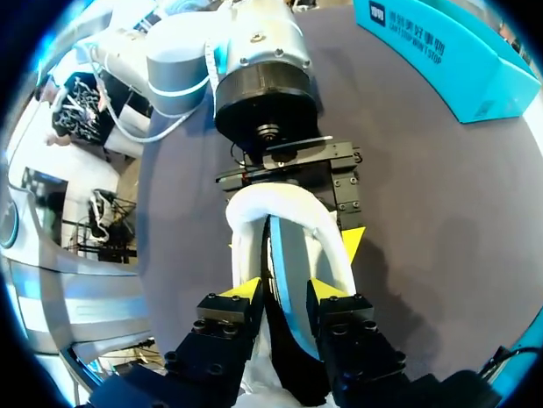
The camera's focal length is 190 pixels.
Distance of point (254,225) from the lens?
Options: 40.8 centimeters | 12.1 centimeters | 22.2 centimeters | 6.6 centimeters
12.1 centimeters
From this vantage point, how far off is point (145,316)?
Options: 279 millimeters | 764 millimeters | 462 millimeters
462 millimeters
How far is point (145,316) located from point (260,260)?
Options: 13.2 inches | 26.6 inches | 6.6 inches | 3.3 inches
26.6 inches
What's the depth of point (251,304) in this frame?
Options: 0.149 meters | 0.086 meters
0.086 meters
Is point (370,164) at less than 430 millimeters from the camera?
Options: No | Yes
Yes
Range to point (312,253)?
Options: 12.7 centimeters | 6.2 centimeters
12.7 centimeters
